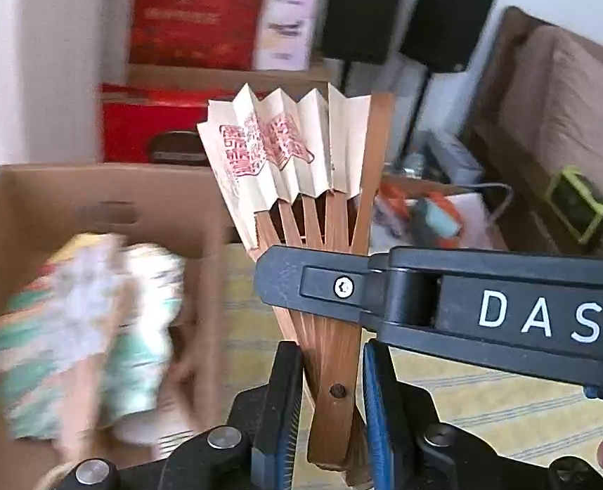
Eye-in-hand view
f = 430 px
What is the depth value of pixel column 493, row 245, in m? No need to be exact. Estimated at 0.91 m.
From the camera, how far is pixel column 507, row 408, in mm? Somewhere near 359 mm.
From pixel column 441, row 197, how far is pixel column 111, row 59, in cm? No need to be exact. Estimated: 72 cm.
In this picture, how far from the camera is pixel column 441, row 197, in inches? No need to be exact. It's about 37 in away.
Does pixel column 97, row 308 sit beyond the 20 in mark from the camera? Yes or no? no
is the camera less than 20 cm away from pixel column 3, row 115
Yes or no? no
